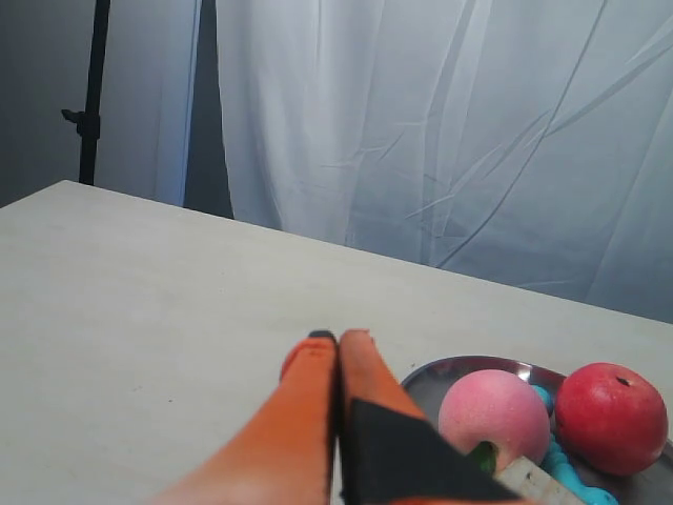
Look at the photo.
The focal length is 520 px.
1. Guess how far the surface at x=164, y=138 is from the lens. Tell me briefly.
Roughly 1036 mm.
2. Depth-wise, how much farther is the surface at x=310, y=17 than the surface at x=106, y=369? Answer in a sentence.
The surface at x=310, y=17 is farther by 346 mm.
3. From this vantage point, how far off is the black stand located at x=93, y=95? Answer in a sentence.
I'd estimate 780 mm.
